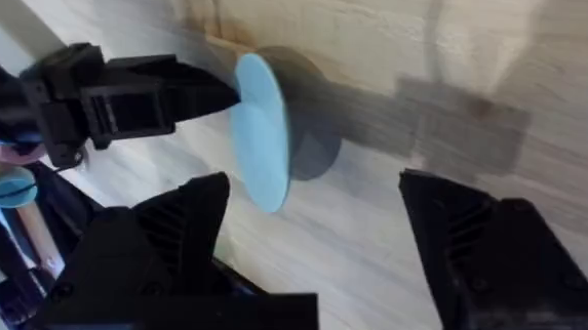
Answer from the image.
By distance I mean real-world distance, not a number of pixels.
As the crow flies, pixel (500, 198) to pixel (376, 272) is 13 cm.
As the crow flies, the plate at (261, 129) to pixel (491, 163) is 16 cm.
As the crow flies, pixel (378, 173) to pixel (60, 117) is 21 cm.
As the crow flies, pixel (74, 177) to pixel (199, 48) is 49 cm.
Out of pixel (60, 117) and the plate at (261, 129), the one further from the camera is the plate at (261, 129).
